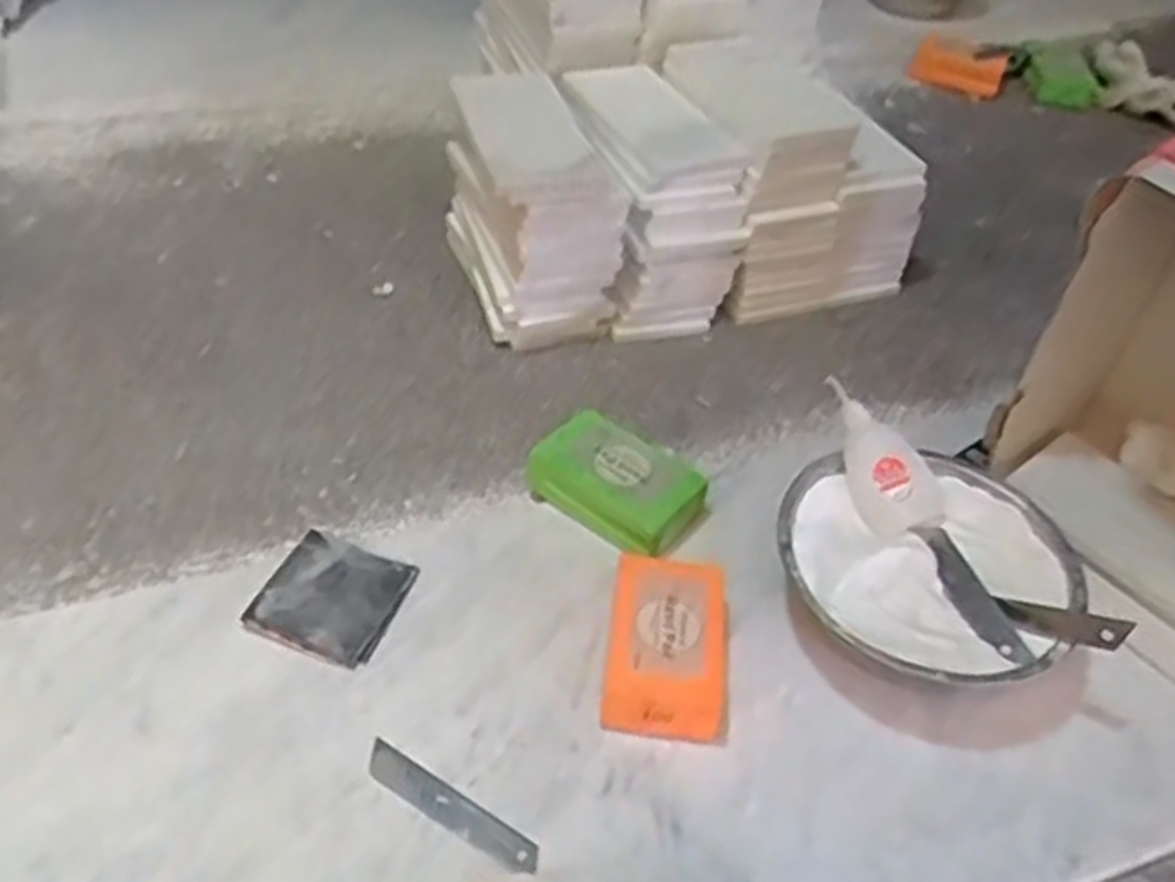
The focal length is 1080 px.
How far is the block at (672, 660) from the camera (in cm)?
56.9
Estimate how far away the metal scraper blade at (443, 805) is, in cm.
50.9
